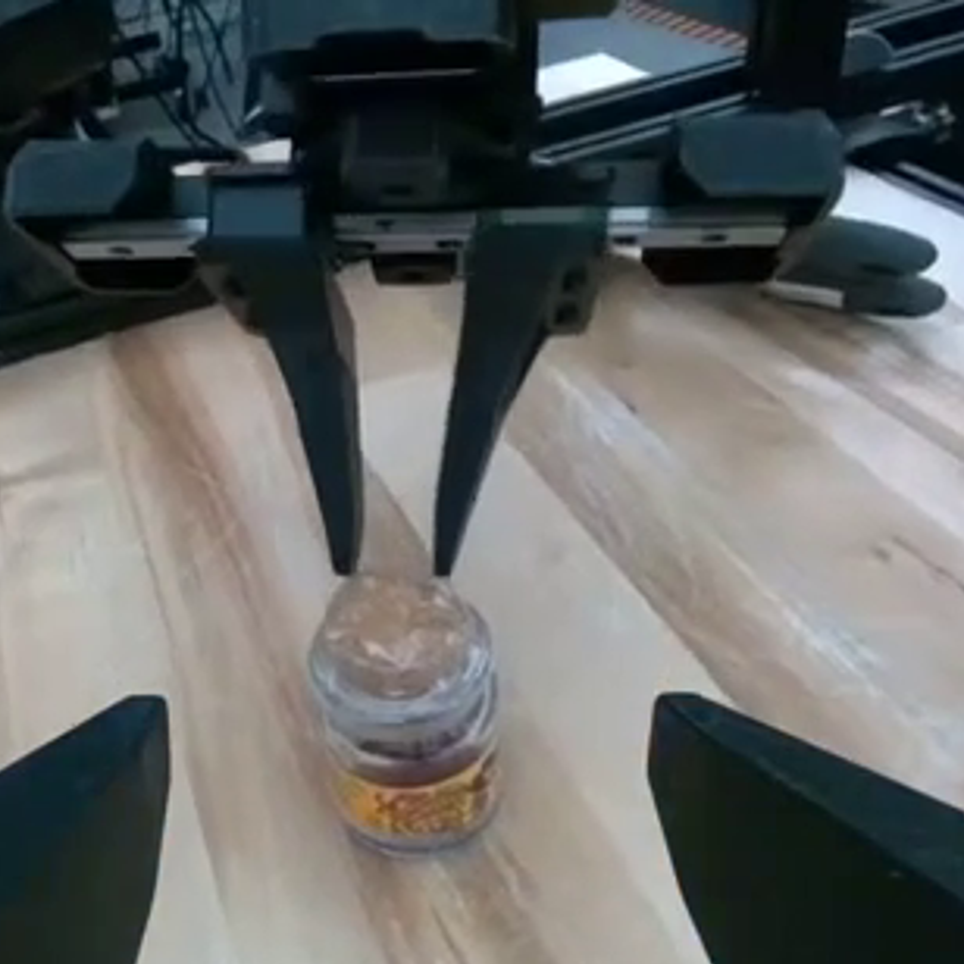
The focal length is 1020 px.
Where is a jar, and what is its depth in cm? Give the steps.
Position in the image: (405, 683)
Edge pixels: (320, 713), (492, 713)
Size in the image = 492 - 320 = 172 px
Real size ≈ 3.6 cm
Depth = focal length · real size / size in the image = 1020 · 3.6 / 172 = 21.3 cm
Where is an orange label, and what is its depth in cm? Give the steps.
Position in the image: (399, 812)
Edge pixels: (345, 811), (494, 792)
Size in the image = √((494 - 345)² + (811 - 792)²) = 150 px
Real size ≈ 3.4 cm
Depth = focal length · real size / size in the image = 1020 · 3.4 / 150 = 23.1 cm
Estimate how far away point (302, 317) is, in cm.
22.6
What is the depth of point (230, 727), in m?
0.274
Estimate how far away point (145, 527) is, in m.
0.346
